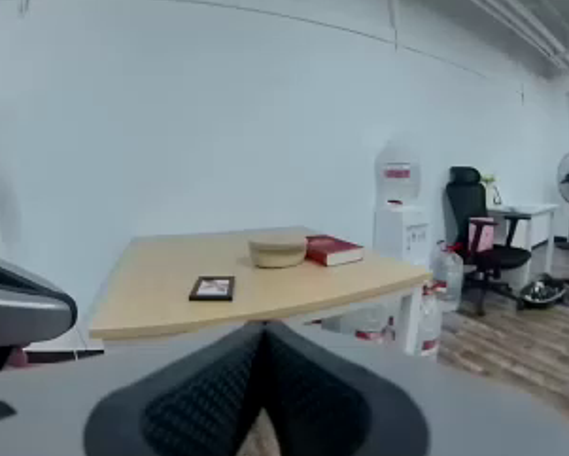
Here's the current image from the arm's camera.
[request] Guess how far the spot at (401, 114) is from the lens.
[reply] 6.8 ft.
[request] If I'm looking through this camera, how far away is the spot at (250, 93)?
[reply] 5.2 ft.
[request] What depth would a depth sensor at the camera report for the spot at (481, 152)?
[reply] 8.5 ft.
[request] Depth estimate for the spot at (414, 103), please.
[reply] 6.9 ft.
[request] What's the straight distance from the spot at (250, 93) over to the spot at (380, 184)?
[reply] 3.7 ft.
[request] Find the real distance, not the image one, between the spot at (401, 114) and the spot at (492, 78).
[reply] 5.6 ft.
